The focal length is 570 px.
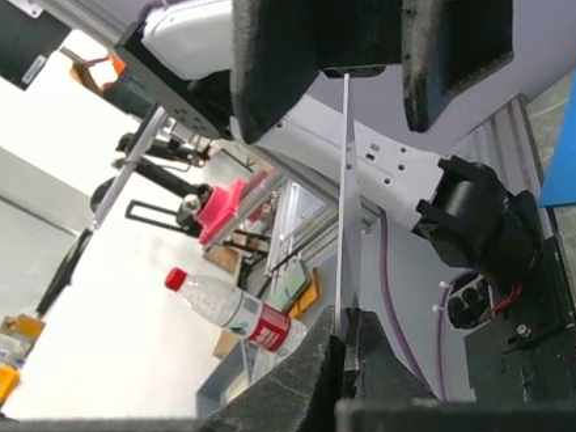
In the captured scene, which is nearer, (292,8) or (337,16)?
(292,8)

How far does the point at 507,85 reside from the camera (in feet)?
2.49

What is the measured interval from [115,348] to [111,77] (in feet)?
5.97

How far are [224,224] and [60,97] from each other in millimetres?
2384

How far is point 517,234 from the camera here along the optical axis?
21.42 inches

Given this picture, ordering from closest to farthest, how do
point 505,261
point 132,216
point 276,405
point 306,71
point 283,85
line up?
point 276,405 → point 283,85 → point 306,71 → point 505,261 → point 132,216

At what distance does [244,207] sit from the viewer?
1.52 meters

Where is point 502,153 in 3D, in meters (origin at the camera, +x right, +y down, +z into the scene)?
(0.282, -0.083, 0.720)

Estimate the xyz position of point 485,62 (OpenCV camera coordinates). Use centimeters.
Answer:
(5.8, -4.5, 16.2)

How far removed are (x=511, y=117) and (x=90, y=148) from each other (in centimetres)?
306.0

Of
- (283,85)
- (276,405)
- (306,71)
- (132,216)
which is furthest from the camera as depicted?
(132,216)

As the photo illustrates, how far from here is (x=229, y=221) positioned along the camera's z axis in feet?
5.07

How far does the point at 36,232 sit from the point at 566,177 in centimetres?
321.2

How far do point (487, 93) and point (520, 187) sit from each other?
0.18m

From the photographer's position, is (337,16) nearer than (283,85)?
No

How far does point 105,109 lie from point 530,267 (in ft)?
11.41

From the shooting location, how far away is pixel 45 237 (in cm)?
333.9

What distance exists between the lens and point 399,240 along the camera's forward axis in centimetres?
81.9

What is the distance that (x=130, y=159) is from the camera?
1014 mm

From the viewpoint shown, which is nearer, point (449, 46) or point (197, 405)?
point (449, 46)

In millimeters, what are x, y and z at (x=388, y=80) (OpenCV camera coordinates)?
(142, -190, 797)

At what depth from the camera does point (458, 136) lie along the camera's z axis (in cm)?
82.9

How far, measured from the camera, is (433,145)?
848mm
